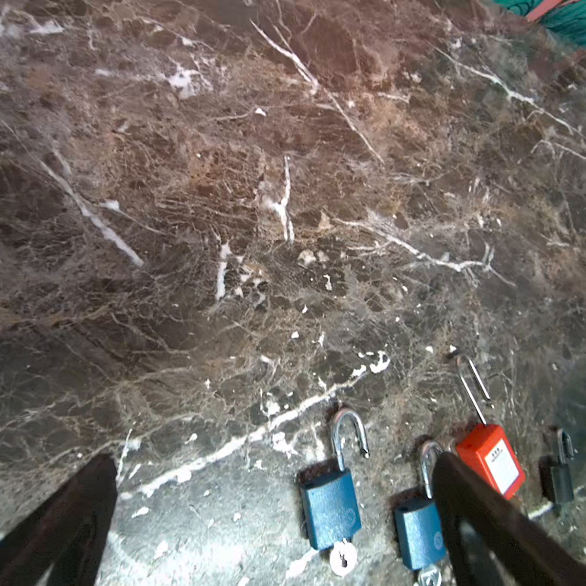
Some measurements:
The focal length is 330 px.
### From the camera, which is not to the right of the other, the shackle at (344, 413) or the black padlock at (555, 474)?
the shackle

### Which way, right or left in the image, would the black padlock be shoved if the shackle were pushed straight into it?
right

